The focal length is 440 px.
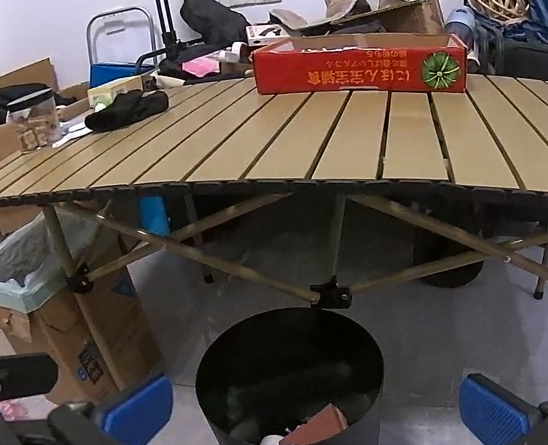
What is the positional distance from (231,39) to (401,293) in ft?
2.925

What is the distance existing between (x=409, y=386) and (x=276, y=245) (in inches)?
24.02

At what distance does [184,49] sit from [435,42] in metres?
0.721

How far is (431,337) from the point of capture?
852mm

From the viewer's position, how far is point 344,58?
0.635 metres

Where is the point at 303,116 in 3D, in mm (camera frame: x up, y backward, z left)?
(137, -554, -36)

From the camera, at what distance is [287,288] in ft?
1.732

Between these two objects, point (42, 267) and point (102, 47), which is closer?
point (42, 267)

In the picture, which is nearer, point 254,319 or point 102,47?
point 254,319

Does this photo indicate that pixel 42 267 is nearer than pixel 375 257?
Yes

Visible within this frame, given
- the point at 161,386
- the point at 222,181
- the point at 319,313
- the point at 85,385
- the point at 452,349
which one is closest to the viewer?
the point at 161,386

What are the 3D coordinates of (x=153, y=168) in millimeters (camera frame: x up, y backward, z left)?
(58, -456, 128)

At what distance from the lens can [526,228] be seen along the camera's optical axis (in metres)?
1.131

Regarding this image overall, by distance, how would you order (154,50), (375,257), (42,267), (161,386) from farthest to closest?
(154,50) → (375,257) → (42,267) → (161,386)

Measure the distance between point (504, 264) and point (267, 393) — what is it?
74.8 centimetres

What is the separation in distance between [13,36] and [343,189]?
191.6cm

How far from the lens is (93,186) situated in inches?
17.47

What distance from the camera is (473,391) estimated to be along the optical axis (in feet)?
0.359

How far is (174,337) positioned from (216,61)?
69.9 centimetres

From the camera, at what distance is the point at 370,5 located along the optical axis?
3.272 ft

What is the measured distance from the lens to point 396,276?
0.496 meters

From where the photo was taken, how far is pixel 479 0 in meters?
1.030

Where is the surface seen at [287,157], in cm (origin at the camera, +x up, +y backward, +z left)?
(6.3, -42.4, -1.3)
